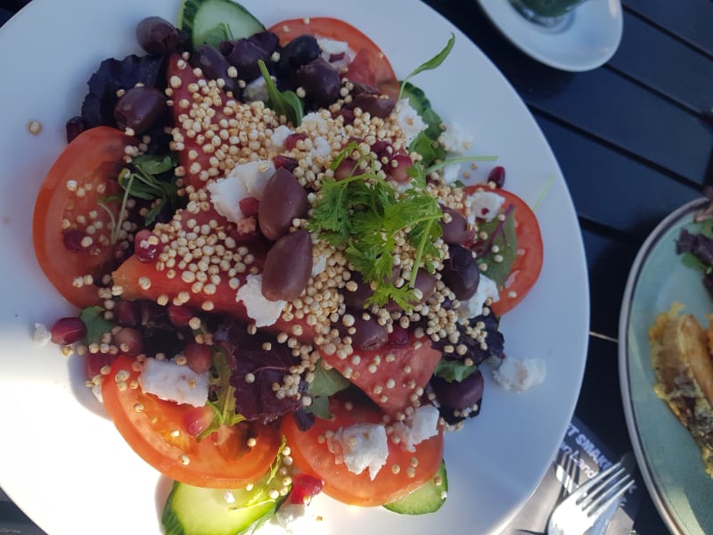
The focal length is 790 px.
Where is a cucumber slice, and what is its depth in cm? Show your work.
Position in the image: (424, 496)
Edges: (394, 512), (447, 481)
Apparent span = √((447 − 394)² + (512 − 481)²) = 61 px
Actual span ≈ 3.0 cm
Distance = focal length × actual span / apparent span = 790 × 3.0 / 61 = 38.9 cm
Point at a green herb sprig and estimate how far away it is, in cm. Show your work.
Position in the image: (378, 226)
Edges: (333, 161), (415, 300)
Apparent span = √((415 − 333)² + (300 − 161)²) = 161 px
Actual span ≈ 6.8 cm
Distance = focal length × actual span / apparent span = 790 × 6.8 / 161 = 33.4 cm
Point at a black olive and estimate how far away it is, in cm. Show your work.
Position in the image: (461, 273)
Edges: (456, 245), (465, 300)
Apparent span = √((465 − 456)² + (300 − 245)²) = 56 px
Actual span ≈ 2.5 cm
Distance = focal length × actual span / apparent span = 790 × 2.5 / 56 = 35.3 cm
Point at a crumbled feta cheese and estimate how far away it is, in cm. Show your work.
Position in the image: (174, 382)
Edges: (141, 371), (207, 393)
Apparent span = √((207 − 141)² + (393 − 371)²) = 70 px
Actual span ≈ 3.0 cm
Distance = focal length × actual span / apparent span = 790 × 3.0 / 70 = 33.9 cm
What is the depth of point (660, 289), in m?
0.491
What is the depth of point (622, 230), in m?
0.518
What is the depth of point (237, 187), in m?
0.338
